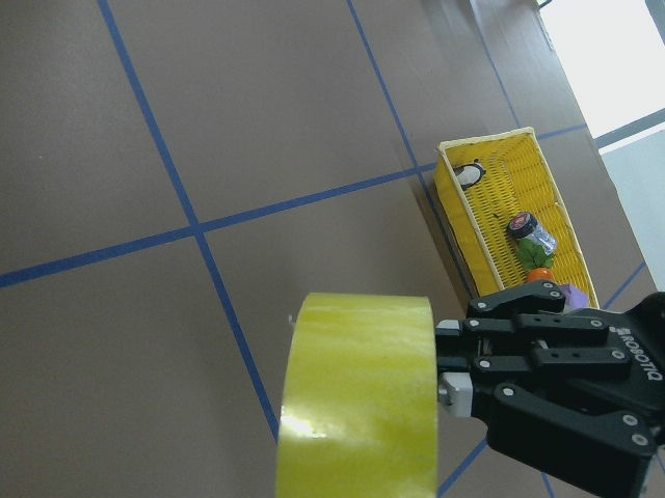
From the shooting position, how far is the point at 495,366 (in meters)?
0.23

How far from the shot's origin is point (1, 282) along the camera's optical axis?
0.37m

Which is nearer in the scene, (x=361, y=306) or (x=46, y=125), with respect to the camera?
(x=361, y=306)

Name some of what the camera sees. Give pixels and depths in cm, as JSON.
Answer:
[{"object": "tape", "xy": [358, 393], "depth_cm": 16.9}]

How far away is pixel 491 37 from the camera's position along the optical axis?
41.59 inches

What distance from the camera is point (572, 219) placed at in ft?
3.46

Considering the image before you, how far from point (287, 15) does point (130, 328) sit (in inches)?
18.63

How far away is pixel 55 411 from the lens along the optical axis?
1.216 ft

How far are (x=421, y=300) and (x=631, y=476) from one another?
10.8cm

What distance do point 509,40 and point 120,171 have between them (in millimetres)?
988

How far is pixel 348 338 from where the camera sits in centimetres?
18.8

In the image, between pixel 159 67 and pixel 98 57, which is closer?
pixel 98 57

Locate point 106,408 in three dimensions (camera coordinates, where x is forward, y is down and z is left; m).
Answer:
(0.393, 0.128, 0.184)

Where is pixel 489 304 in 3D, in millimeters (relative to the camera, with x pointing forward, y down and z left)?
(274, 30, -89)

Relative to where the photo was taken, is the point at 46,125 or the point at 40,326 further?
the point at 46,125

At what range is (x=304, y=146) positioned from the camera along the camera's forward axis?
2.012 ft

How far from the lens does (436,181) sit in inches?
29.35

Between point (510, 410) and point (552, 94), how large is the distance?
1.17m
